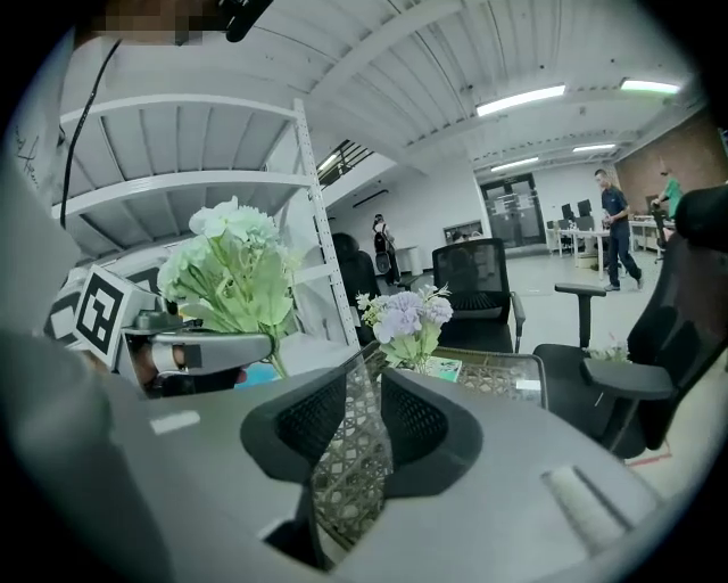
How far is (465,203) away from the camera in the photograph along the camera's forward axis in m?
3.12

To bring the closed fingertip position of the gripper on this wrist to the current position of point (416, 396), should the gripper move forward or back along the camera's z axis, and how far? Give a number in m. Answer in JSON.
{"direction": "back", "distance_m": 0.035}

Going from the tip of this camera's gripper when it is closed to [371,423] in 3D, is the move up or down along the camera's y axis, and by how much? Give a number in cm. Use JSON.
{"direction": "down", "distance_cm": 27.3}

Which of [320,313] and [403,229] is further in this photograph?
[403,229]

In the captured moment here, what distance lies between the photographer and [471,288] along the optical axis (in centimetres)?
98.5

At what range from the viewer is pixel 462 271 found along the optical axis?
1027mm

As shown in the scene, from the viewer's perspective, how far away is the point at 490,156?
2.85 metres

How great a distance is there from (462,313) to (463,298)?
104 millimetres

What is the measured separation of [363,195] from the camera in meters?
4.37

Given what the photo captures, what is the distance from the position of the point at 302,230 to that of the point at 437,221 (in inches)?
132.47

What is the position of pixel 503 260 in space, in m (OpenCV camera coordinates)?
(0.808, -0.158, 0.844)

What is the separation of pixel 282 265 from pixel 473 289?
3.661 ft

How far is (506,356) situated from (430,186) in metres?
4.06

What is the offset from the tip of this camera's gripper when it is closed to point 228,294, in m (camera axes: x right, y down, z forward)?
(-0.119, -0.046, 0.027)

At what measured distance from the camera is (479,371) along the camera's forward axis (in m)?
0.41

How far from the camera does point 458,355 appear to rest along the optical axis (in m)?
0.50

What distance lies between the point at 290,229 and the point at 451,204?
352.2 centimetres

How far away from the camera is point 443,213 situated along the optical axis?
3.44m

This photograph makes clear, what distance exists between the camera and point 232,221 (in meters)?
0.13

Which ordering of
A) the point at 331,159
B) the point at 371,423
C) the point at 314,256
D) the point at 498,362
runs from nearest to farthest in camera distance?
the point at 371,423 < the point at 498,362 < the point at 314,256 < the point at 331,159

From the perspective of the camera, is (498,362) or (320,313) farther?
(320,313)

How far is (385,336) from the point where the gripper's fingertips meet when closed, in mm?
161

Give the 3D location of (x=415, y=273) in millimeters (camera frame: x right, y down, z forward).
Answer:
(1195, -315, 3971)

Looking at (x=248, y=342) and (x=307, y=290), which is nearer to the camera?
(x=248, y=342)

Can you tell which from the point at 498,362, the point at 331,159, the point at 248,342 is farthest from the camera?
the point at 331,159

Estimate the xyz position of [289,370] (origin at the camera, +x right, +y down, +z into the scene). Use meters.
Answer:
(-0.344, 0.380, 0.701)

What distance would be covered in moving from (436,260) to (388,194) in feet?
11.77
